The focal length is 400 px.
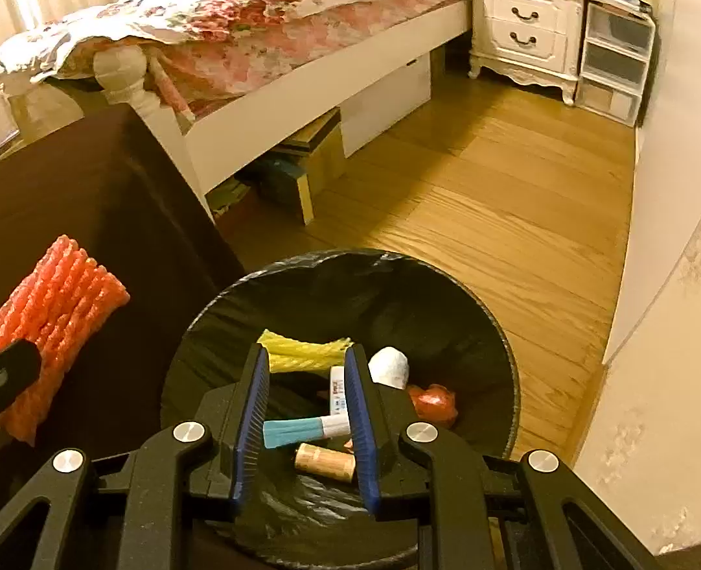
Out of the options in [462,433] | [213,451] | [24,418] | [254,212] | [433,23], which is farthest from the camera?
[433,23]

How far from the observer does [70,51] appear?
0.471m

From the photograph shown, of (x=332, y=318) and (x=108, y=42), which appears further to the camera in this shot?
(x=108, y=42)

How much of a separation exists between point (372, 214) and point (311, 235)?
18.4cm

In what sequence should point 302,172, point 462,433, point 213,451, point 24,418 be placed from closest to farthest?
point 213,451 < point 24,418 < point 462,433 < point 302,172

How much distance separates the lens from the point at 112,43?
1.484ft

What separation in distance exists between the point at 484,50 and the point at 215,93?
143.3cm

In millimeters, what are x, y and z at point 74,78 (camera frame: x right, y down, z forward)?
(-532, -400, 566)

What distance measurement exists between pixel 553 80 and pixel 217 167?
1.532m

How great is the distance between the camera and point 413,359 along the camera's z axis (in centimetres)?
37.1

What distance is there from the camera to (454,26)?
143.0 cm

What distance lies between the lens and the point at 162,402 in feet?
0.883

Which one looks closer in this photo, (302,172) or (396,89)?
(302,172)

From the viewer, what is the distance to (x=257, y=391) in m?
0.096

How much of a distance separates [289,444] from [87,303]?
0.218m

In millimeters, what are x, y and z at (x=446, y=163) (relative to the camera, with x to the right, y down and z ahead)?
(320, -389, 1240)

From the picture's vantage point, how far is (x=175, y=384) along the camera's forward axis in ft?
0.946

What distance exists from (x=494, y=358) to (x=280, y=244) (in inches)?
32.38

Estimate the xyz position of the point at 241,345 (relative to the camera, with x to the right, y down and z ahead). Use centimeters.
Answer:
(-9.6, 5.5, 34.6)

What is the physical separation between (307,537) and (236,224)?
969 millimetres

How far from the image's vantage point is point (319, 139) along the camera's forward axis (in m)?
1.029

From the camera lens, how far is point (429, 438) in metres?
0.079

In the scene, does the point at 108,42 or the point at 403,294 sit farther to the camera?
the point at 108,42
